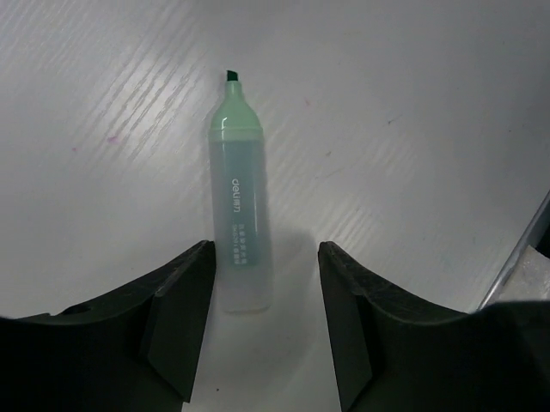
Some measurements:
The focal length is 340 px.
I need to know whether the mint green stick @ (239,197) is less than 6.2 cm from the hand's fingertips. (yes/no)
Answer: Yes
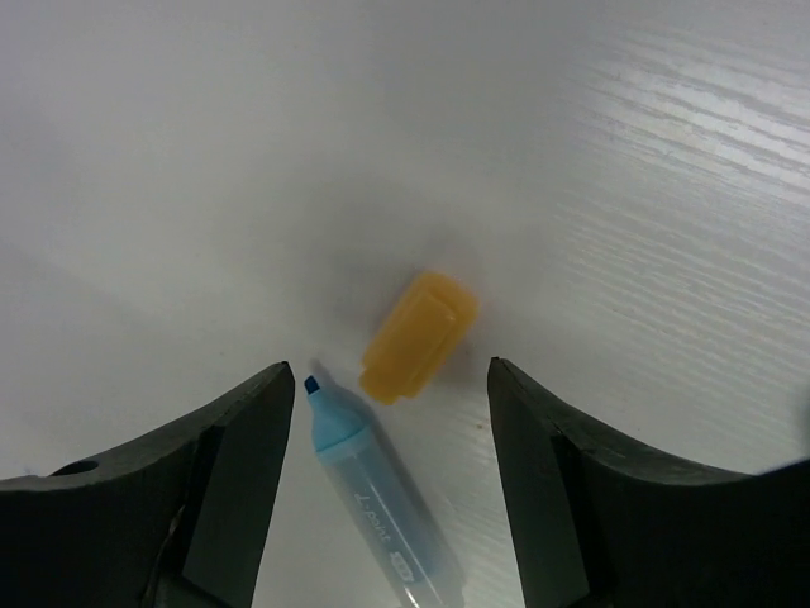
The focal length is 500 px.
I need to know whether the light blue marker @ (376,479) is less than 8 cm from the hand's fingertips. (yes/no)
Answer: Yes
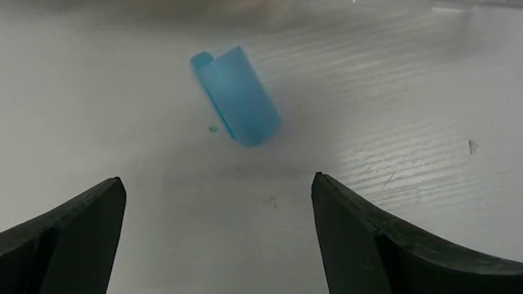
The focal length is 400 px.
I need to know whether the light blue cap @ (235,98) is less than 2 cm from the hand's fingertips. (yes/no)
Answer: No
